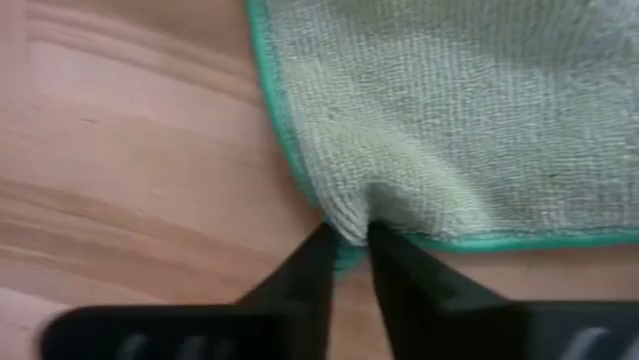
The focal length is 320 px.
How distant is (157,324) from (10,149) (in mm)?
120

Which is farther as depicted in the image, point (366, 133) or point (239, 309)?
point (366, 133)

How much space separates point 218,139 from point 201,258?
0.044m

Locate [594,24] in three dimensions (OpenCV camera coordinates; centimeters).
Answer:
(7.1, -4.1, 8.4)

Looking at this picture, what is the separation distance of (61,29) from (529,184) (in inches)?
5.90

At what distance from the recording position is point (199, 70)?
0.312 ft

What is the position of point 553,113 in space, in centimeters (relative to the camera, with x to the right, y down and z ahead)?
(6.8, -2.0, 9.5)

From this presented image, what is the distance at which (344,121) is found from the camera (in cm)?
10.0

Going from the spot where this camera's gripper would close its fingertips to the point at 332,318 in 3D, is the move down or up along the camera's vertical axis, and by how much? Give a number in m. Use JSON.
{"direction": "down", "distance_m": 0.030}

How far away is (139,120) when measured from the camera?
0.102 metres

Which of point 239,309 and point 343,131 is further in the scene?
point 343,131

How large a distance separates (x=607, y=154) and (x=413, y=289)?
7.6cm

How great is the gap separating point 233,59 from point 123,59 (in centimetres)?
3.5

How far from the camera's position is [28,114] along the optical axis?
0.346 feet

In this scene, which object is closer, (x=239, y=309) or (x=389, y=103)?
(x=239, y=309)

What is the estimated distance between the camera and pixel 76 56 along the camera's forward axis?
0.322ft

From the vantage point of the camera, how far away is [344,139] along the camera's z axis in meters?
0.100

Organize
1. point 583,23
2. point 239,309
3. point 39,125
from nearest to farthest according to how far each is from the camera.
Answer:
point 239,309
point 583,23
point 39,125

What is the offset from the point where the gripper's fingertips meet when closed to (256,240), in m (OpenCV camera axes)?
(-0.034, 0.002, 0.001)

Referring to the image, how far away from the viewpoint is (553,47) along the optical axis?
0.293ft

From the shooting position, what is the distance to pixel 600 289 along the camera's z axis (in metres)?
0.102

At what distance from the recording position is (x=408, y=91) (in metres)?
0.097

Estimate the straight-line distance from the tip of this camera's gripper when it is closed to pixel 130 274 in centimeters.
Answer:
8.6

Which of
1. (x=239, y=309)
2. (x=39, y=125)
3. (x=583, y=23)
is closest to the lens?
(x=239, y=309)

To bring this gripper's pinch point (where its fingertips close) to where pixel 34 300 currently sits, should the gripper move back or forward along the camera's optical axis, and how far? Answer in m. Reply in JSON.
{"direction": "forward", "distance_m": 0.020}

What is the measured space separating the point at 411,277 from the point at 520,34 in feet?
0.243

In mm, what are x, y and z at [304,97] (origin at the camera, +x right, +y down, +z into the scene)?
(-6, -25, 98)
